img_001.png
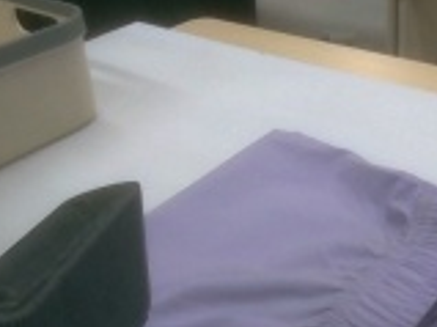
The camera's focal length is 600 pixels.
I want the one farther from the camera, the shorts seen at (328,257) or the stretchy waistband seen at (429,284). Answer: the shorts
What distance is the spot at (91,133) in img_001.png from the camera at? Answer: ~507 mm
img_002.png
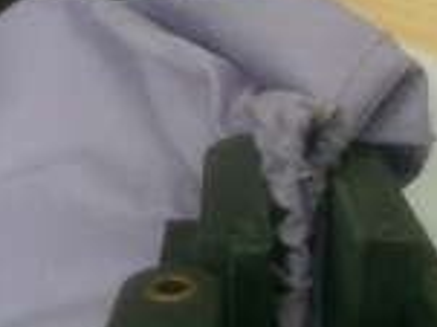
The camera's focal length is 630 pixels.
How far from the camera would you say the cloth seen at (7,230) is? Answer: ~165 mm
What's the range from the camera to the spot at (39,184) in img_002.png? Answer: ~169 mm
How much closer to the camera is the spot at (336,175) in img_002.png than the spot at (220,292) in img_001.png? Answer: 196 mm
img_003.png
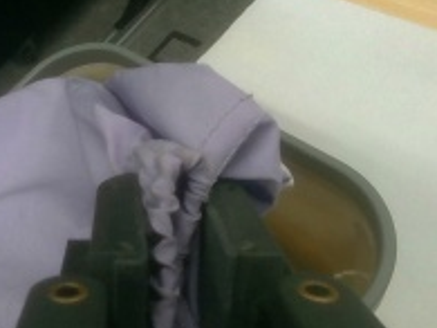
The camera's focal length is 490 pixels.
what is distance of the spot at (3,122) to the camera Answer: ~189 mm
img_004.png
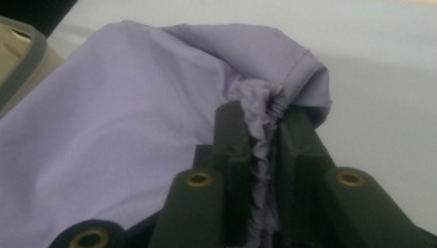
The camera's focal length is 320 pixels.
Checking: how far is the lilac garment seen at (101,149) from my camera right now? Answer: ~167 mm
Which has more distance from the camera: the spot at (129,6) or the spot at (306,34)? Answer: the spot at (129,6)
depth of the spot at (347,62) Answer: ~262 mm
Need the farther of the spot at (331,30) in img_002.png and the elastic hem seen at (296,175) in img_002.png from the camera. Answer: the spot at (331,30) in img_002.png
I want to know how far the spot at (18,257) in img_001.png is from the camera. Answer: ~78 mm
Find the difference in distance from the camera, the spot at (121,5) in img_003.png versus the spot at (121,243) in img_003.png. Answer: ~1350 mm
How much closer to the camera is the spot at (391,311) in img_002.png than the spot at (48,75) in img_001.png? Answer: 401 mm
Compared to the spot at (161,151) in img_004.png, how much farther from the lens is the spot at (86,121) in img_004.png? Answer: ~25 mm
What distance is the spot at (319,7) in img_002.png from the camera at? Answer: ~122 mm
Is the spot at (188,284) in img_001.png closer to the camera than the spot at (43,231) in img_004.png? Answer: no
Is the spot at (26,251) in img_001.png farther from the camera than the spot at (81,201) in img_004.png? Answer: no
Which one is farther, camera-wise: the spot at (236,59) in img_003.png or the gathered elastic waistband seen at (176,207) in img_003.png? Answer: the spot at (236,59) in img_003.png
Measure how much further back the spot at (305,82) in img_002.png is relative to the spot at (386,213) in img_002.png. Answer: ~26 mm
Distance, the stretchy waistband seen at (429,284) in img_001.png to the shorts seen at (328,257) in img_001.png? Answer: ~56 mm
